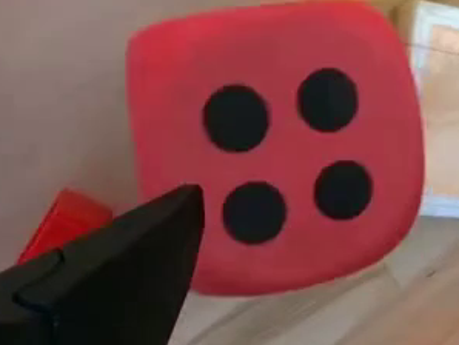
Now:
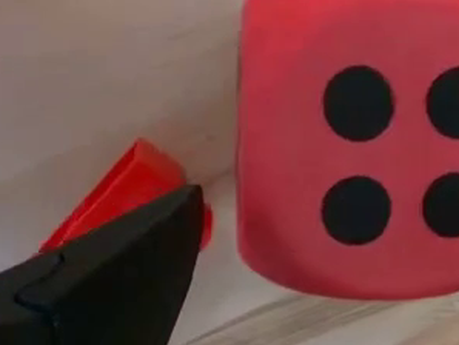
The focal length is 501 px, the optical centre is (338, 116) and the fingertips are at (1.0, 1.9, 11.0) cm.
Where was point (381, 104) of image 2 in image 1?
[257, 115]
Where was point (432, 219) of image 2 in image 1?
[326, 206]
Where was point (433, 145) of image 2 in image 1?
[312, 141]
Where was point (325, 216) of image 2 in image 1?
[228, 224]
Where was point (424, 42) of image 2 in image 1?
[286, 53]
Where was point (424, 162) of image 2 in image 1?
[307, 158]
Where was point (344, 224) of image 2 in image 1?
[247, 227]
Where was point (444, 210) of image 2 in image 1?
[335, 196]
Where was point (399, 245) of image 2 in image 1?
[302, 235]
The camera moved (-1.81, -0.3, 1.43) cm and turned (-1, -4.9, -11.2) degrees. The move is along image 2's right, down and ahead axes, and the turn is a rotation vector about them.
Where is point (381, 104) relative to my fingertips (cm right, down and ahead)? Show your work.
Same point in image 1: (257, 115)
Lens distortion: small
Corrected for the turn = (257, 115) rotated by (1, 4.9, 11.2) degrees = (303, 95)
Parallax in x = 303 − 381 = -78 px
Pixels from centre = 303 − 338 = -35 px
Depth = (focal length × move right − pixels from centre × move ahead) ÷ parallax = (501 × (-1.81) − (-35) × 1.43) ÷ (-78) = (-906.81 − (-50.05)) ÷ (-78) = -856.76 ÷ (-78) = 11.0 cm
Right of the camera = (x − centre x) × depth ÷ focal length = (381 − 338) × 11.0 ÷ 501 = 0.9 cm
Down from the camera = (y − centre y) × depth ÷ focal length = (104 − 116) × 11.0 ÷ 501 = -0.3 cm
From the fingertips = (right, down, depth) − fingertips = (0.9, -0.3, 11.0) − (1.0, 1.9, 11.0) = (-0.1, -2.2, 0.0) cm
Is that point where the fingertips would close? no
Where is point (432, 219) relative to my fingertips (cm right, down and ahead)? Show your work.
Same point in image 1: (326, 206)
Lens distortion: small
Corrected for the turn = (326, 206) rotated by (1, 4.9, 11.2) degrees = (352, 197)
Parallax in x = 352 − 432 = -80 px
Pixels from centre = 352 − 338 = 14 px
Depth = (focal length × move right − pixels from centre × move ahead) ÷ parallax = (501 × (-1.81) − 14 × 1.43) ÷ (-80) = (-906.81 − 20.02) ÷ (-80) = -926.83 ÷ (-80) = 11.6 cm
Right of the camera = (x − centre x) × depth ÷ focal length = (432 − 338) × 11.6 ÷ 501 = 2.2 cm
Down from the camera = (y − centre y) × depth ÷ focal length = (219 − 116) × 11.6 ÷ 501 = 2.4 cm
From the fingertips = (right, down, depth) − fingertips = (2.2, 2.4, 11.6) − (1.0, 1.9, 11.0) = (1.2, 0.5, 0.6) cm
Is that point where the fingertips would close? yes
